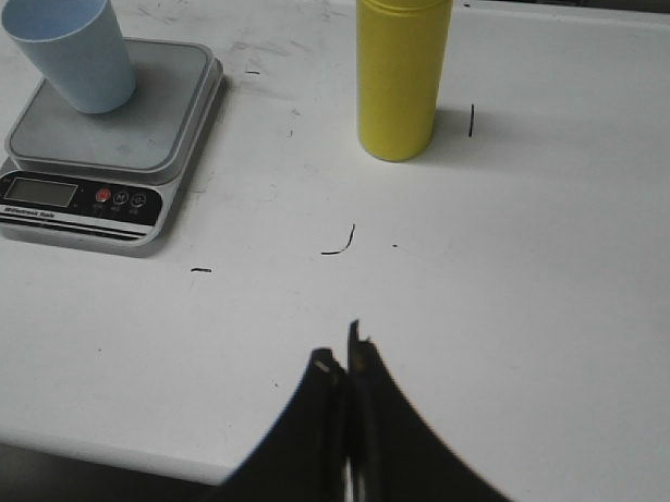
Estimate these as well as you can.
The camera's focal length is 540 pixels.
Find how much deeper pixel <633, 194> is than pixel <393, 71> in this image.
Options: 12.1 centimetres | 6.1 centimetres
6.1 centimetres
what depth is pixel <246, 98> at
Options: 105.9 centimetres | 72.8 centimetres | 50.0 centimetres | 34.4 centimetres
50.0 centimetres
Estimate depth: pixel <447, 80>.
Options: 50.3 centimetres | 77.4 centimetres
50.3 centimetres
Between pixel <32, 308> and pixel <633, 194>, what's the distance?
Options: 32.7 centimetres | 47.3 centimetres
47.3 centimetres
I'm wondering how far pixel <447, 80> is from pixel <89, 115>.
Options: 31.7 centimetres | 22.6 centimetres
31.7 centimetres
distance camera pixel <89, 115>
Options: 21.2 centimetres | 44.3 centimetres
44.3 centimetres
